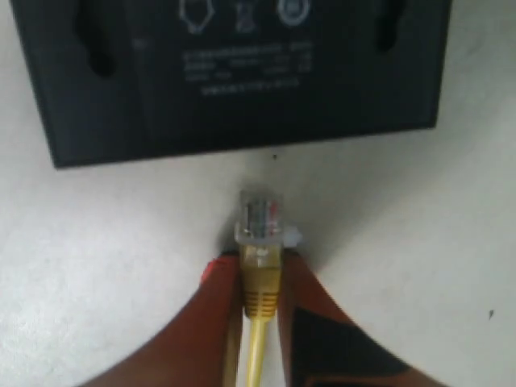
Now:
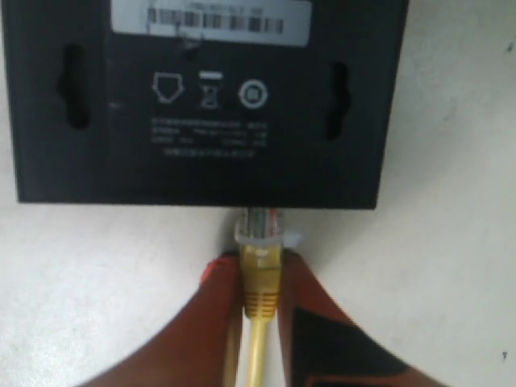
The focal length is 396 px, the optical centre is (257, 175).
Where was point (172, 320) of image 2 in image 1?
on the gripper
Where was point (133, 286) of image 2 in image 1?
[134, 231]
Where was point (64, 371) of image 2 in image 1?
[55, 317]
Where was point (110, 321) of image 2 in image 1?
[107, 266]
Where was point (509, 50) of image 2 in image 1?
out of view
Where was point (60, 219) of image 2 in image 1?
hidden
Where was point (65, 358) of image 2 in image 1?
[57, 303]
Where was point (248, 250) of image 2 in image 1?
moved
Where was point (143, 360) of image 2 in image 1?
on the gripper
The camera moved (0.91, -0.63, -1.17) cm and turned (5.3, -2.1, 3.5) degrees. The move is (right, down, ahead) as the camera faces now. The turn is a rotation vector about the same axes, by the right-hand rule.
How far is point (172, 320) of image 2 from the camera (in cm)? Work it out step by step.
Same point in image 1: it moves with the camera, so can't triangulate
Depth by eye ≈ 8.0 cm
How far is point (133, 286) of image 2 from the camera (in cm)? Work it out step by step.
Same point in image 1: (134, 231)
Lens distortion: small
Without the rotation = (134, 231) rotated by (-5.3, 2.1, -3.5) degrees = (152, 275)
Disparity in x = 152 − 133 = 19 px
Pixels from centre = 152 − 257 = -105 px
Depth = (focal length × move right − pixels from centre × move ahead) / disparity = (396 × 0.91 − (-105) × (-1.17)) / 19 = (360.36 − 122.85) / 19 = 237.51 / 19 = 12.5 cm
